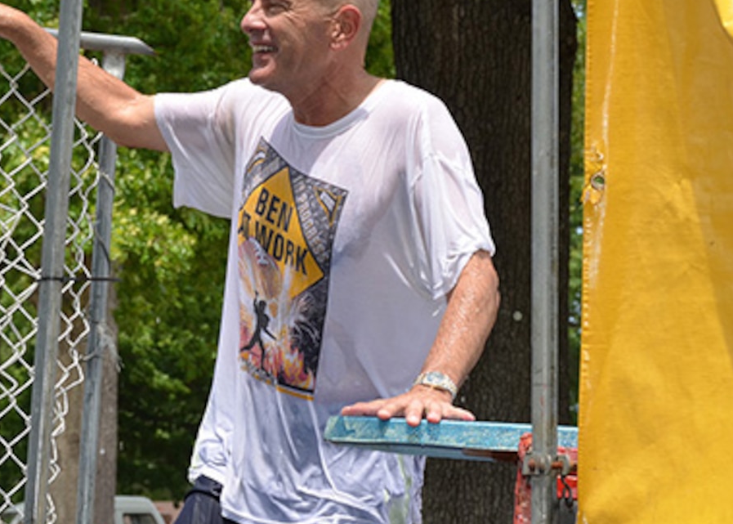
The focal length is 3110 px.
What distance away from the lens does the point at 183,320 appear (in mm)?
48849

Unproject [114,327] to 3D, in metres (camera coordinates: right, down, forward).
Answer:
(-2.32, 0.60, 28.70)

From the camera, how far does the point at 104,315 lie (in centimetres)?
918

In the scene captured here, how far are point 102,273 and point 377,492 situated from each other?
1889 millimetres

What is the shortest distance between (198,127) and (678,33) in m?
3.43

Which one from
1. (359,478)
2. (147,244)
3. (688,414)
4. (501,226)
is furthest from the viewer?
(147,244)

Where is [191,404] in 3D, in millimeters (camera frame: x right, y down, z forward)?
(-3779, 3074, 67245)

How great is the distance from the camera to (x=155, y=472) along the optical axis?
79.8 m

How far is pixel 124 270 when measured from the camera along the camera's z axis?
3431 cm

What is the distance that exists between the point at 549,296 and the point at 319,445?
223cm

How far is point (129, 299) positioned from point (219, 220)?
1701 millimetres

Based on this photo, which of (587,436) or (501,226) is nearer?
(587,436)

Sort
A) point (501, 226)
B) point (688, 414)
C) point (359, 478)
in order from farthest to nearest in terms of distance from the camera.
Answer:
1. point (501, 226)
2. point (359, 478)
3. point (688, 414)

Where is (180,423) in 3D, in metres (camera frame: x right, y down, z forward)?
(-4.34, 3.77, 72.42)

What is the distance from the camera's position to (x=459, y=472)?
1493 cm

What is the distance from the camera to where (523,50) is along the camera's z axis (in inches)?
599

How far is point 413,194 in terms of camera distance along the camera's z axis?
22.5 ft

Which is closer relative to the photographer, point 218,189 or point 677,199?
point 677,199

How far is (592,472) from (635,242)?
34 cm

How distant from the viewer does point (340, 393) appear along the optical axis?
6.94m

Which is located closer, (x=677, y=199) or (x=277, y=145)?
(x=677, y=199)

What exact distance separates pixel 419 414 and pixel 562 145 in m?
10.1

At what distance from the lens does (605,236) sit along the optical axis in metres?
4.57
